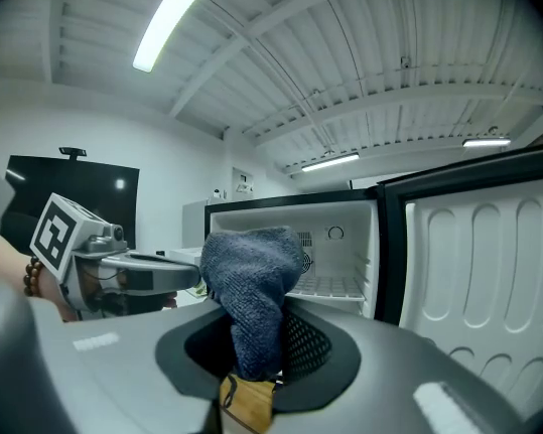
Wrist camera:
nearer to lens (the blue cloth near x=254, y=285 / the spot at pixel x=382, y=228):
The blue cloth near x=254, y=285
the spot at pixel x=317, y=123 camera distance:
204 centimetres
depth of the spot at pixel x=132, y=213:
102 centimetres
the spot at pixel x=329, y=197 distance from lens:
28 centimetres
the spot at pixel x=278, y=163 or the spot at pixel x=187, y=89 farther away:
The spot at pixel x=278, y=163
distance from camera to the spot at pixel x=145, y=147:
140 centimetres
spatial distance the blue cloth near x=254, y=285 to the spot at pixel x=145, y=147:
217 centimetres
